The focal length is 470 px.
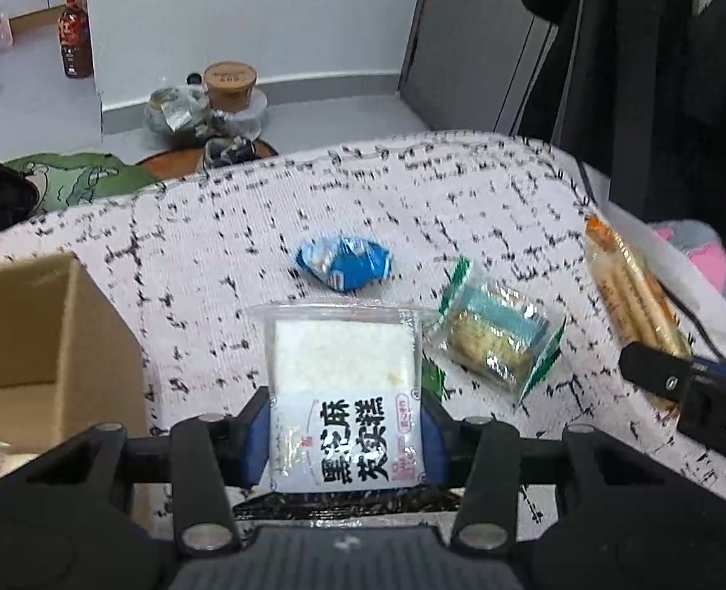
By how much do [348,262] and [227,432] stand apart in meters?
0.190

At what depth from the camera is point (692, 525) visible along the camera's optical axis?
53 mm

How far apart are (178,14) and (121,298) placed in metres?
1.090

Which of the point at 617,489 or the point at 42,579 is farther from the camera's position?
the point at 617,489

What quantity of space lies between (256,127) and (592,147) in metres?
0.968

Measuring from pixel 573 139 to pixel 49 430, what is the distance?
0.511 meters

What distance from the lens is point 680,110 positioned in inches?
12.38

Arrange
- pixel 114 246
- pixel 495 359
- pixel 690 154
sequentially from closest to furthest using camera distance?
pixel 495 359 → pixel 114 246 → pixel 690 154

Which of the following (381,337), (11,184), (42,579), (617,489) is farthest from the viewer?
(11,184)

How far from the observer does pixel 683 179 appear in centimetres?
34.0

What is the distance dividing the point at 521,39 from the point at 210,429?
3.747 ft

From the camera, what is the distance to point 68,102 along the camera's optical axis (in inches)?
47.54

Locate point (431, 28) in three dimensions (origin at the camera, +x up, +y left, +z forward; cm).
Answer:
(79.4, -21.0, 124.0)

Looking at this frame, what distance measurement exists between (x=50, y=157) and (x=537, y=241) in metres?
1.254

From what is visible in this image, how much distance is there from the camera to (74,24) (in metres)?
1.140

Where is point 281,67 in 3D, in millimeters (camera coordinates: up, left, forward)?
(672, 237, 1262)

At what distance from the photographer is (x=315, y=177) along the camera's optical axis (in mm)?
356

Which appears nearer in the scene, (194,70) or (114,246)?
(114,246)

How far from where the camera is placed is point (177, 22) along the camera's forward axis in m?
1.025

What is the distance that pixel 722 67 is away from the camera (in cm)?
27.7

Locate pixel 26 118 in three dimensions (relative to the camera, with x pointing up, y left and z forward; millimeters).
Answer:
(566, 1077, 1147)

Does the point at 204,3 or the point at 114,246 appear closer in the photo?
the point at 114,246

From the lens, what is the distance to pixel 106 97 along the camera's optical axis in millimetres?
1097
